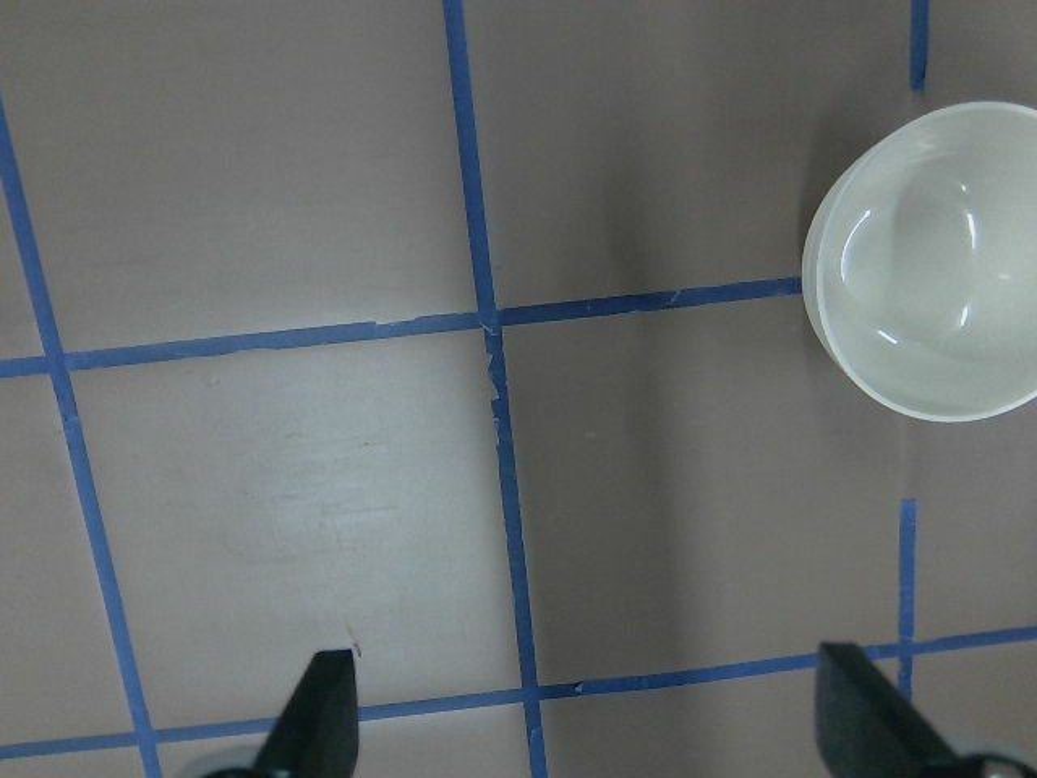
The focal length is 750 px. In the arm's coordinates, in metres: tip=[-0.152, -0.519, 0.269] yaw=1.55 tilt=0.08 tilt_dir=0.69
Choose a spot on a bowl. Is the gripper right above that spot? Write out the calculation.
Bowl: at (919, 252)
Going straight down, the gripper lands at: (521, 408)
Gap right in the picture ≈ 0.226 m
Gap up in the picture ≈ 0.084 m
Picture right, in the arm's axes = (cos(yaw), sin(yaw)) = (cos(1.55), sin(1.55)) = (0.021, 1.000)
Picture up, in the arm's axes = (-sin(yaw), cos(yaw)) = (-1.000, 0.021)
Move = gap right * picture right + gap up * picture up = 0.226 * (0.021, 1.000) + 0.084 * (-1.000, 0.021) = (-0.079, 0.228) m
Target = tip + move = (-0.152, -0.519) + (-0.079, 0.228) = (-0.231, -0.291) m
Length of the move = sqrt((-0.079)^2 + 0.228^2) = 0.241 m
Lined up (within 0.02 m)? 0.241 >= 0.02, so no
